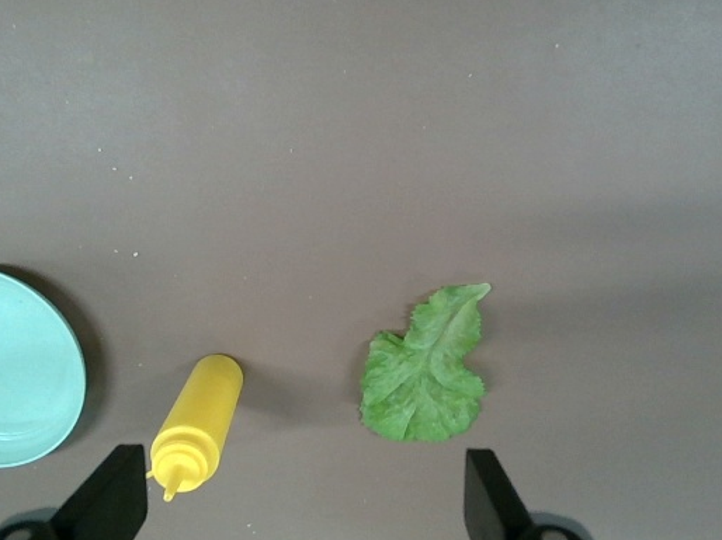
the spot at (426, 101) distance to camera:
45 centimetres
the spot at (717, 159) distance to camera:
46 centimetres
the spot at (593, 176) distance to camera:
46 centimetres
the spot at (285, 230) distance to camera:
48 centimetres
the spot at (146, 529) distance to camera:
55 centimetres
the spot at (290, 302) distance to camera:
49 centimetres
